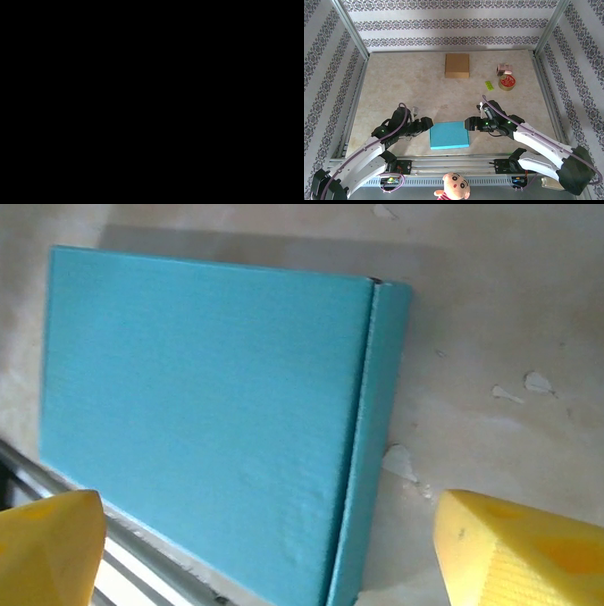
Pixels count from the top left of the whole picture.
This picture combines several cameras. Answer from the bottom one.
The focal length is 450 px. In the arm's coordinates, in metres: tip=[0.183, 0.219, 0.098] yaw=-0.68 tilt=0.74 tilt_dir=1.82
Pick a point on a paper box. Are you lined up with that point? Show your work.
Paper box: pixel (211, 408)
Going straight down, the gripper lands at: (411, 429)
Offset right in the image ≈ -0.072 m
Offset up in the image ≈ 0.005 m
Image right, in the arm's axes = (cos(yaw), sin(yaw)) = (cos(-0.68), sin(-0.68)) = (0.778, -0.629)
Image up, in the arm's axes = (-sin(yaw), cos(yaw)) = (0.629, 0.778)
Move = offset right × image right + offset up × image up = -0.072 × (0.778, -0.629) + 0.005 × (0.629, 0.778) = (-0.053, 0.049) m
New position = tip + move = (0.183, 0.219) + (-0.053, 0.049) = (0.130, 0.268) m
Distance to move = √((-0.053)² + 0.049²) = 0.072 m
Lined up (within 0.02 m)? 0.072 ≥ 0.02, so no
